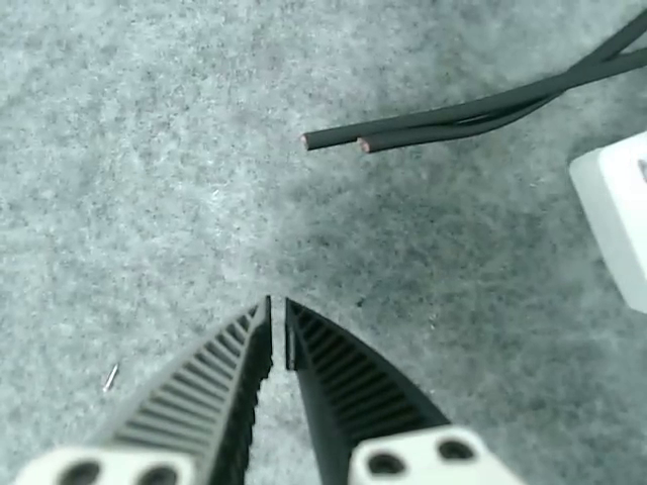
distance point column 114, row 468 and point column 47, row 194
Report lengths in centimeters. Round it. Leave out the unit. 10
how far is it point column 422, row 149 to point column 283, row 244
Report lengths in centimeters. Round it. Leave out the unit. 5
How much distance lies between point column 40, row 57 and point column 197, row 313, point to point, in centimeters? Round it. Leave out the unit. 9
